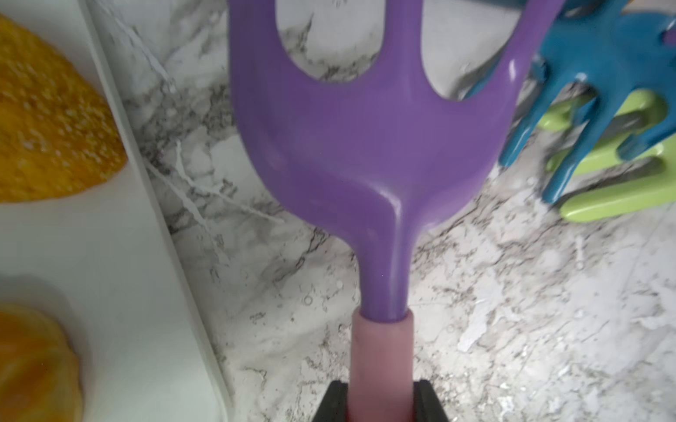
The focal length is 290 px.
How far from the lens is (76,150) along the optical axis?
0.164 m

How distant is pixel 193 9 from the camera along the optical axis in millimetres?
189

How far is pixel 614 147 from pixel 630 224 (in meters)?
0.043

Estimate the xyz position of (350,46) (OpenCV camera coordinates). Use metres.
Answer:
(0.009, -0.089, 0.176)

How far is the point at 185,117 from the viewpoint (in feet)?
0.610

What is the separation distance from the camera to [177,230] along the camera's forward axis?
18.2 cm

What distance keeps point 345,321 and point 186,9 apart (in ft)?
0.637

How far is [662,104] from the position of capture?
0.454 feet

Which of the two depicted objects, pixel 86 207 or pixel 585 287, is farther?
pixel 86 207

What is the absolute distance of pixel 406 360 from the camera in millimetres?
70

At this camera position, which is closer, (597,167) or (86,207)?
(597,167)

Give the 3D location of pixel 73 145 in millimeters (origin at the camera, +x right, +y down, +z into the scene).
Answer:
(-127, -29, 163)

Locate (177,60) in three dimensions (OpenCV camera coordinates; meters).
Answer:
(-0.091, -0.081, 0.189)

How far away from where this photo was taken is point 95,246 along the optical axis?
18.4 centimetres

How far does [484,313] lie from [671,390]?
0.379 feet

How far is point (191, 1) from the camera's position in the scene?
19.0 cm

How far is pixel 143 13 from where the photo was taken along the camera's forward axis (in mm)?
193

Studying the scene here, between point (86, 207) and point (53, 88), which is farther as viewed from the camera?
point (86, 207)

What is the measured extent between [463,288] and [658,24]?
0.553ft

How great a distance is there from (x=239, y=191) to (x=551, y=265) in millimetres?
184

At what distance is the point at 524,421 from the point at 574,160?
0.140 m
